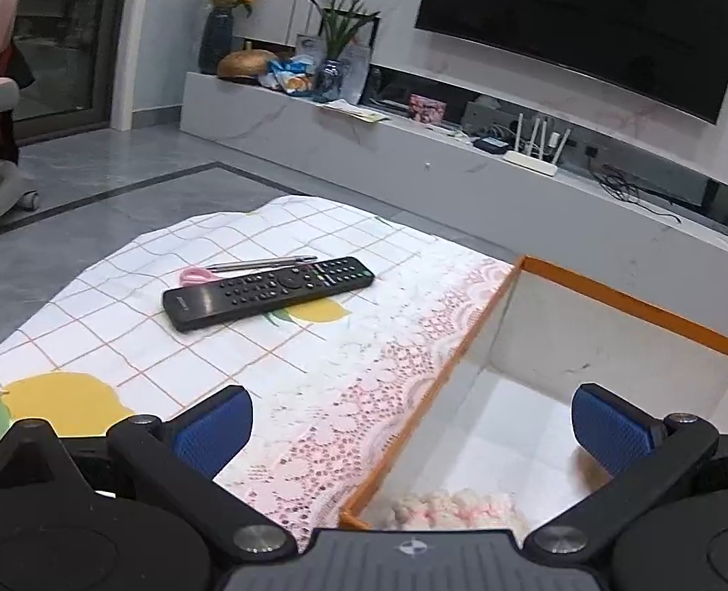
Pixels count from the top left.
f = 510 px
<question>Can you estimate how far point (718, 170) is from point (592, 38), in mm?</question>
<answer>My estimate is 670mm.</answer>
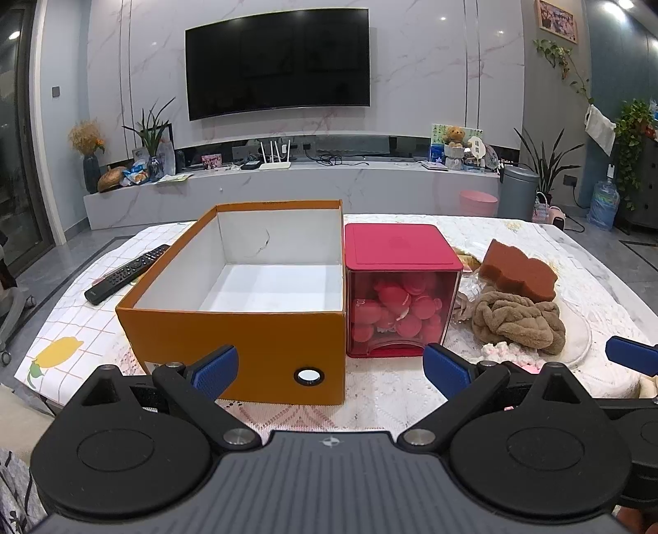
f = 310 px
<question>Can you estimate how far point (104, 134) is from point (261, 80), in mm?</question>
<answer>My estimate is 1387mm.</answer>
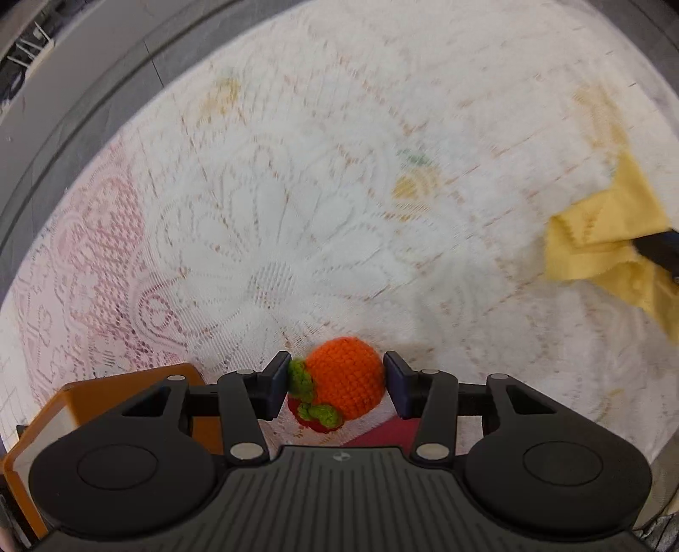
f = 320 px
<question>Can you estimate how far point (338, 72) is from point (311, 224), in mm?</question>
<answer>My estimate is 129mm.</answer>
